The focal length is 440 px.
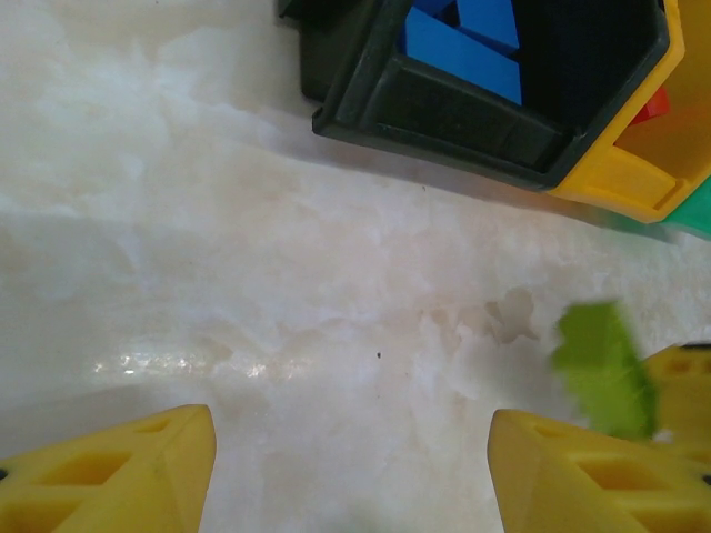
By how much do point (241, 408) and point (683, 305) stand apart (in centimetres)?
37.9

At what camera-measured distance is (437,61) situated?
0.150 metres

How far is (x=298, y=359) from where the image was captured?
14.2cm

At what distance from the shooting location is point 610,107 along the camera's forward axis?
6.57 inches

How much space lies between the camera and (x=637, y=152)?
0.868 ft

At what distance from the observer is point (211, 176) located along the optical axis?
13.3cm

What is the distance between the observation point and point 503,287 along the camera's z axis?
0.212 meters

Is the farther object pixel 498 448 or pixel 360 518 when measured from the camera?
pixel 360 518

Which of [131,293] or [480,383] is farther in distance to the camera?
[480,383]

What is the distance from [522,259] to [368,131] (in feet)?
0.433

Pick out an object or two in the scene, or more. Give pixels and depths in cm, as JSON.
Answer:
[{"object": "held lego", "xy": [603, 366], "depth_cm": 16.0}, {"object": "black container", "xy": [444, 112], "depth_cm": 14.1}]

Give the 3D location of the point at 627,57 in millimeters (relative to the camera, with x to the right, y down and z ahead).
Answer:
(104, -80, 161)

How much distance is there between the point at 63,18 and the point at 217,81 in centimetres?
4.2

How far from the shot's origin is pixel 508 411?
8.7 cm

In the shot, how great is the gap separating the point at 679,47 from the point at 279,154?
0.504 ft

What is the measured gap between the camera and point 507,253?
0.713 ft

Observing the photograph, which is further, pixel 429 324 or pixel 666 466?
pixel 429 324

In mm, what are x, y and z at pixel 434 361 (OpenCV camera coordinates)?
(35, 37, 178)
